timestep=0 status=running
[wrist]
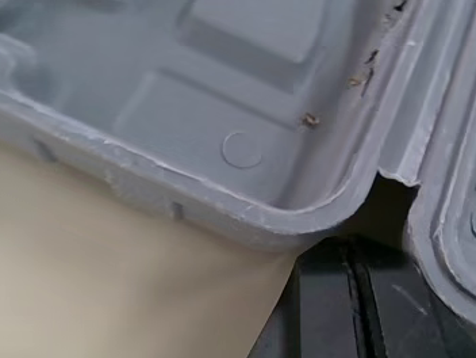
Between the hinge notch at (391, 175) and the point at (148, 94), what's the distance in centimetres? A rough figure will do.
5 centimeters

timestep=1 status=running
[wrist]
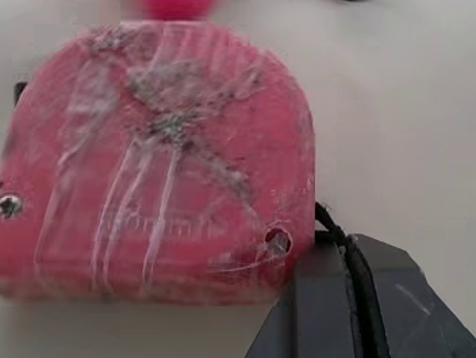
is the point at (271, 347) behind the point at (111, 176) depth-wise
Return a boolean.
false

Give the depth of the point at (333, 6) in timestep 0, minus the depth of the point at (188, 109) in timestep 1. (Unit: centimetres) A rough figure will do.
2 centimeters

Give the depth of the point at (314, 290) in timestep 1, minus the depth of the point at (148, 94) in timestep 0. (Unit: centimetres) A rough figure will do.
-3 centimeters

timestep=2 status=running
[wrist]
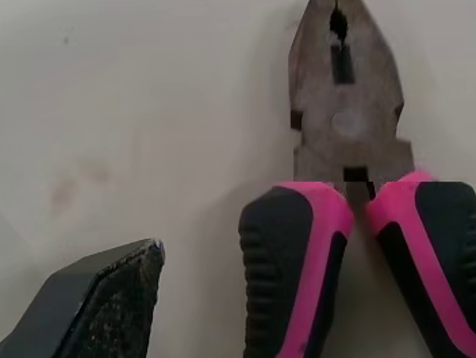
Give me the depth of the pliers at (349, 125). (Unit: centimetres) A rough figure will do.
12 centimeters

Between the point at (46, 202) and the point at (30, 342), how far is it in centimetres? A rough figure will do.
7 centimeters

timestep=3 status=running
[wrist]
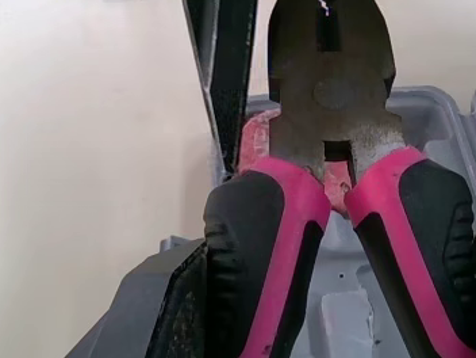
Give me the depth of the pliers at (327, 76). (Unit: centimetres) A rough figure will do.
11 centimeters

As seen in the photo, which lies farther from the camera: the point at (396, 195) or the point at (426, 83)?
the point at (426, 83)

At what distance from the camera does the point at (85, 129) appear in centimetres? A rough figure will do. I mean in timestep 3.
28 centimeters

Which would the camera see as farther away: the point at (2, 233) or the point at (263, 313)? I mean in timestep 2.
the point at (2, 233)

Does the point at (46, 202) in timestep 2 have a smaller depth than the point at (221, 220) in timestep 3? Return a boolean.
false

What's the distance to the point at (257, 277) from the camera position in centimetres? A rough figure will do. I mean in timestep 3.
8 centimeters

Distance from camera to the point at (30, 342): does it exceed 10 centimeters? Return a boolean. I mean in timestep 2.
false

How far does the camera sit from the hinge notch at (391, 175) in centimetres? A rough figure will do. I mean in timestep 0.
8 centimeters

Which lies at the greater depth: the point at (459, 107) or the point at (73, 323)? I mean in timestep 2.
the point at (459, 107)

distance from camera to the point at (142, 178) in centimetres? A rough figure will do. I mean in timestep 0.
8 centimeters

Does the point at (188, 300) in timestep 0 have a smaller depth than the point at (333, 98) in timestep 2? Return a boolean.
true

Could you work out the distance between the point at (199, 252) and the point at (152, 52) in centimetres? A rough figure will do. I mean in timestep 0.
4 centimeters

